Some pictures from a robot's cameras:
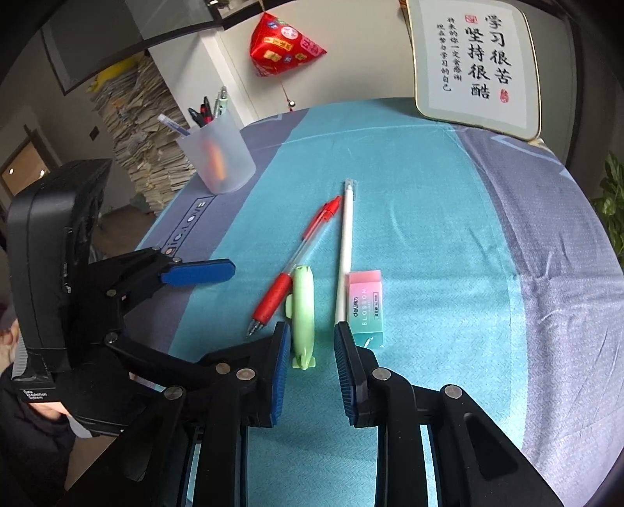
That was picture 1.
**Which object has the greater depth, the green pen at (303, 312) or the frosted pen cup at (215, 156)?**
the frosted pen cup

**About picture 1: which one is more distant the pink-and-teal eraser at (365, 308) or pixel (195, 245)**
pixel (195, 245)

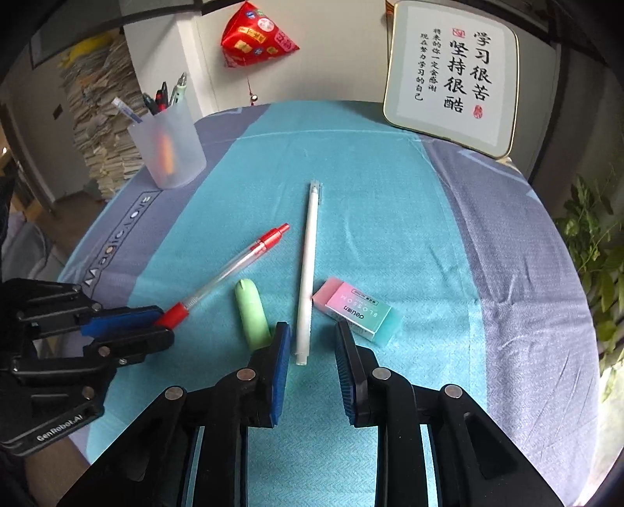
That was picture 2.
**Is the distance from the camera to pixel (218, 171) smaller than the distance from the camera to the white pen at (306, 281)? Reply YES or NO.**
NO

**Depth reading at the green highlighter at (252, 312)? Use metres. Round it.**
0.13 meters

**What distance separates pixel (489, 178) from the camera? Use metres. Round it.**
0.20 meters

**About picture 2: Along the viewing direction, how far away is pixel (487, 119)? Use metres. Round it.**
0.21 meters

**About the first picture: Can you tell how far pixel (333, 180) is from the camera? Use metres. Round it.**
0.23 meters

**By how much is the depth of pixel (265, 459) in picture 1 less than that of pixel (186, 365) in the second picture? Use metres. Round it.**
0.02 meters

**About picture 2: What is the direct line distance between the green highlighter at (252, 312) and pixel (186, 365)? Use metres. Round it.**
0.05 meters

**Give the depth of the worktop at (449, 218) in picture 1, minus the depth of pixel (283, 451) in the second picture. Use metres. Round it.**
0.07 meters

